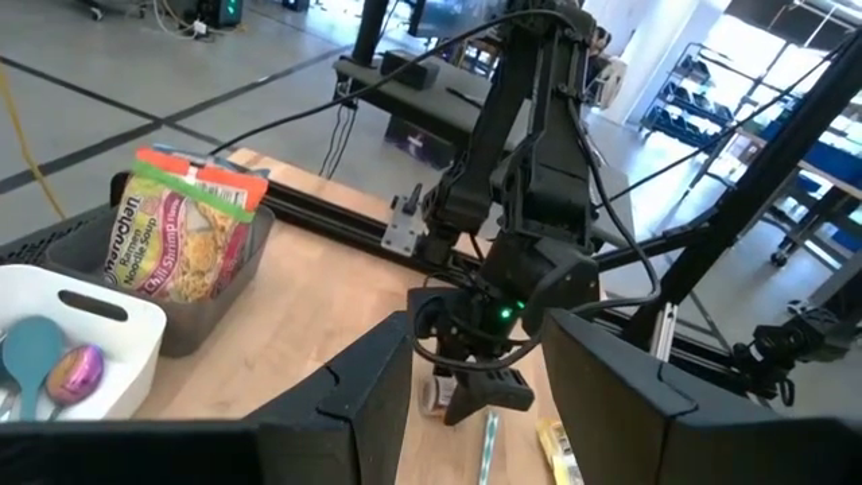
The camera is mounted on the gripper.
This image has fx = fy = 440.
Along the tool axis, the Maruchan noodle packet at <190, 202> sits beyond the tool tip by 32 cm.
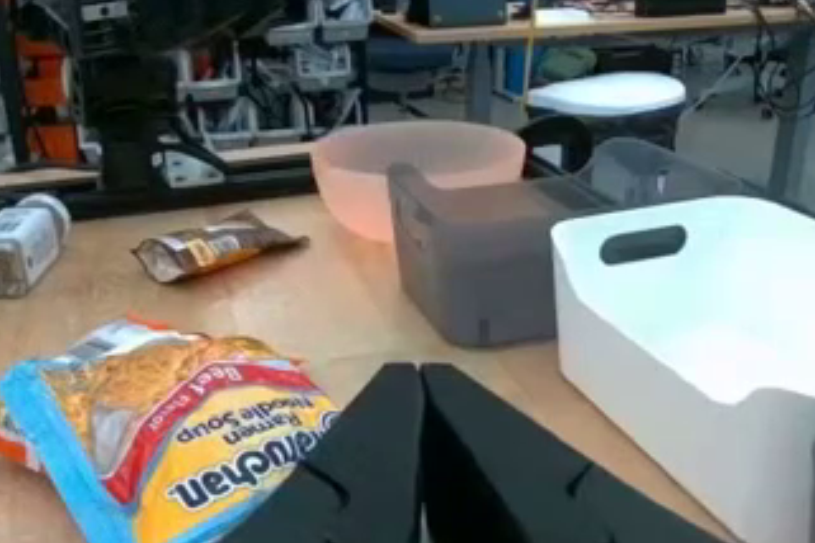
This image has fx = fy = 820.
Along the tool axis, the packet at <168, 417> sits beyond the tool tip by 19 cm.
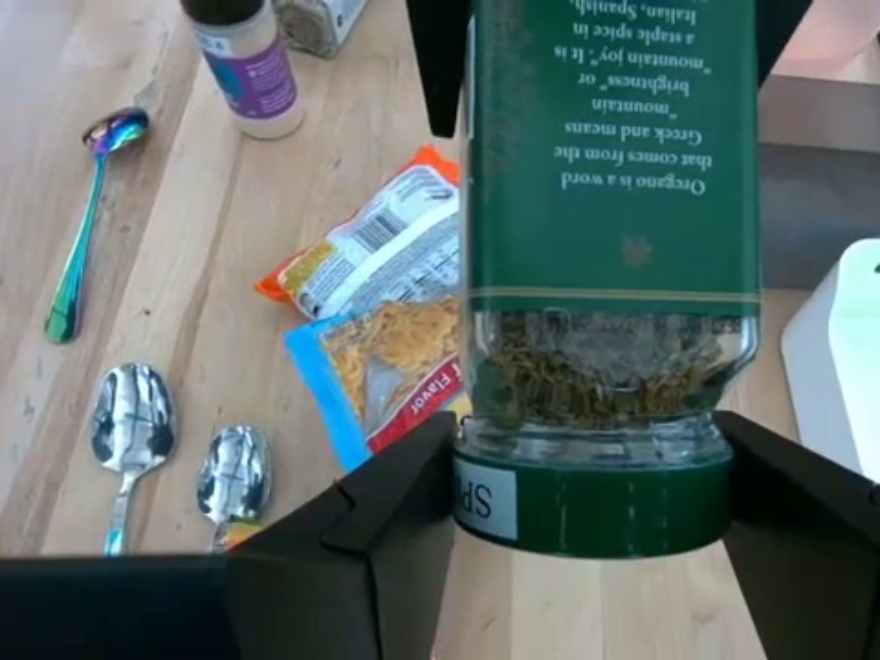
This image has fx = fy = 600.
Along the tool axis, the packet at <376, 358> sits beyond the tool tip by 17 cm.
